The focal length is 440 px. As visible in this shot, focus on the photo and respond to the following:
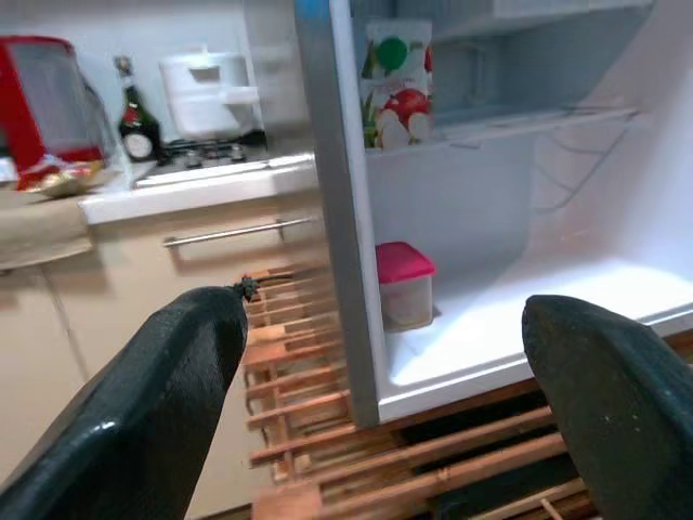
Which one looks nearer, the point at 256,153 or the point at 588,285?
the point at 588,285

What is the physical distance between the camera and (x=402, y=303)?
455mm

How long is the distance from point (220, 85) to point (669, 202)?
2.717 ft

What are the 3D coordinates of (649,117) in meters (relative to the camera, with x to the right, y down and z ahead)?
(0.326, -0.155, 0.474)

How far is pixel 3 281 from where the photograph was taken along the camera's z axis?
0.67m

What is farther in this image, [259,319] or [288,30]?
[259,319]

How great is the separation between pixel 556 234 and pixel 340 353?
15.56 inches

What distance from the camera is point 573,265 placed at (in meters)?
0.57

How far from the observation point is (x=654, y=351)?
0.07 m

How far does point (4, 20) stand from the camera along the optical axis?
1002 mm

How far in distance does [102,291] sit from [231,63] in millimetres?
538

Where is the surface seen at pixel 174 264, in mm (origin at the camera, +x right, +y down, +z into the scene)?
(-294, 8, 736)

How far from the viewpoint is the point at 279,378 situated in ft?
1.68

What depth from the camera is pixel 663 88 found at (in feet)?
1.48

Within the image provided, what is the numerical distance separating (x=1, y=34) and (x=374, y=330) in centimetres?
119.4

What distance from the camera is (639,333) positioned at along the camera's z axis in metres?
0.07

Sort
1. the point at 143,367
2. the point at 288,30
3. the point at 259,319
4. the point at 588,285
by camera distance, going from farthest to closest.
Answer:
the point at 259,319 → the point at 588,285 → the point at 288,30 → the point at 143,367

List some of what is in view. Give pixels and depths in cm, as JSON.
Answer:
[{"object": "carton", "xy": [395, 86], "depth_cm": 41.9}, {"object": "pink-lid tub", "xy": [403, 284], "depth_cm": 44.6}]
